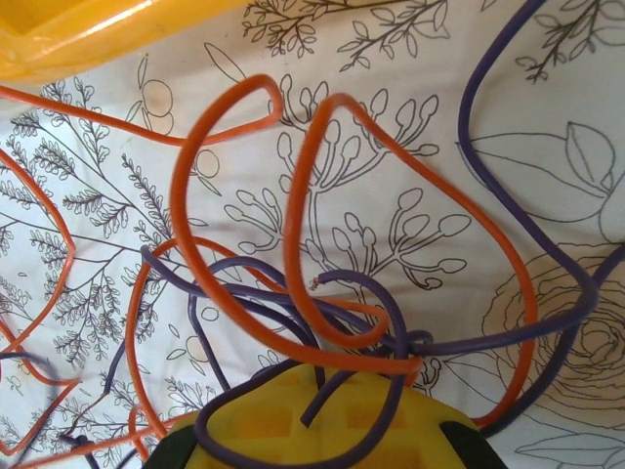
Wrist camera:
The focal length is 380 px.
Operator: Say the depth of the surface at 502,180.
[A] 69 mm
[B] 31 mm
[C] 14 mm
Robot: [A]
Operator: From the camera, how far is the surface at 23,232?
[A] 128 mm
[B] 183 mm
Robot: [A]
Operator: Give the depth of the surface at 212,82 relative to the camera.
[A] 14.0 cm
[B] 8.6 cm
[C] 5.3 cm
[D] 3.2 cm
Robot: [B]
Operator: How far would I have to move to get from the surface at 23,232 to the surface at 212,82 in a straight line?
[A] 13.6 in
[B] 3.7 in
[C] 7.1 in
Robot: [B]
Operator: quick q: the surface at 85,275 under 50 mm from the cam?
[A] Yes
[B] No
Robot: [B]
